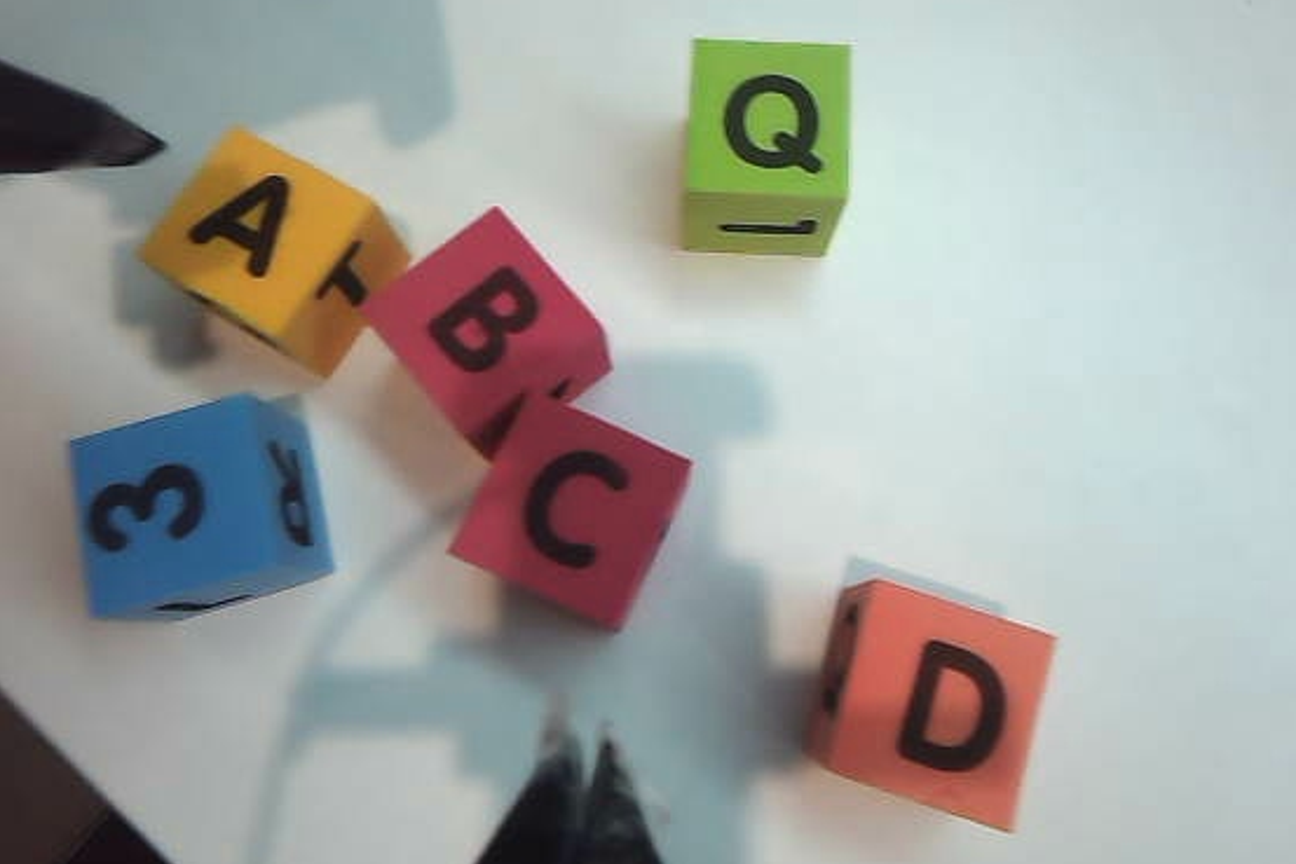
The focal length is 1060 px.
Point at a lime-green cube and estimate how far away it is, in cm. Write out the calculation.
Location: (767, 134)
Edges: (763, 251), (771, 42)
Span in pixels = sqrt((771 - 763)**2 + (251 - 42)**2) = 209 px
Physical span ~ 6.7 cm
Depth = focal length * physical span / span in pixels = 1060 * 6.7 / 209 = 34.0 cm
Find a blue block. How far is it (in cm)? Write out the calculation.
Location: (198, 502)
Edges: (169, 415), (221, 602)
Span in pixels = sqrt((221 - 169)**2 + (602 - 415)**2) = 194 px
Physical span ~ 5.5 cm
Depth = focal length * physical span / span in pixels = 1060 * 5.5 / 194 = 30.1 cm
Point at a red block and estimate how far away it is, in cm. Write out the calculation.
Location: (568, 518)
Edges: (491, 469), (656, 547)
Span in pixels = sqrt((656 - 491)**2 + (547 - 469)**2) = 183 px
Physical span ~ 5.0 cm
Depth = focal length * physical span / span in pixels = 1060 * 5.0 / 183 = 29.0 cm
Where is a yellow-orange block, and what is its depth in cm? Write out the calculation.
Location: (265, 237)
Edges: (233, 320), (326, 174)
Span in pixels = sqrt((326 - 233)**2 + (320 - 174)**2) = 173 px
Physical span ~ 5.0 cm
Depth = focal length * physical span / span in pixels = 1060 * 5.0 / 173 = 30.6 cm
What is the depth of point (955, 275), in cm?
36.4
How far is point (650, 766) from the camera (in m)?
0.321
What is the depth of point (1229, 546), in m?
0.340
